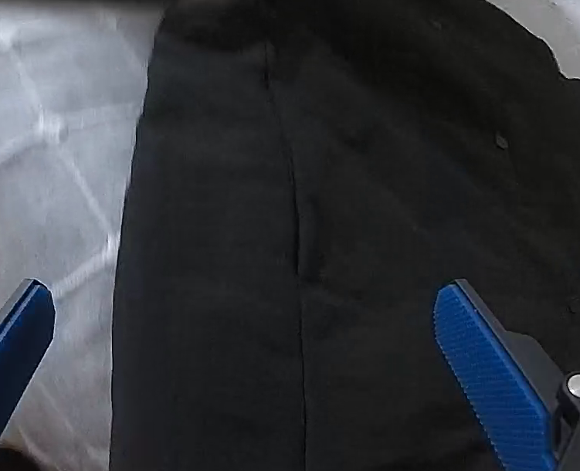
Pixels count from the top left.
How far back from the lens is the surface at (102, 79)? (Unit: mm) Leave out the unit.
235
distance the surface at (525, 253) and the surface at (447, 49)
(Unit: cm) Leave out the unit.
24.7
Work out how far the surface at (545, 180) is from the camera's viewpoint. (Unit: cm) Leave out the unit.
40.4
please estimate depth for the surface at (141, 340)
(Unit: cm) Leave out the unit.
17.1
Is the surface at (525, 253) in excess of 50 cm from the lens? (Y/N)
N
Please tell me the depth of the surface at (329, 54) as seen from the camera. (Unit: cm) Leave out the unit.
30.6
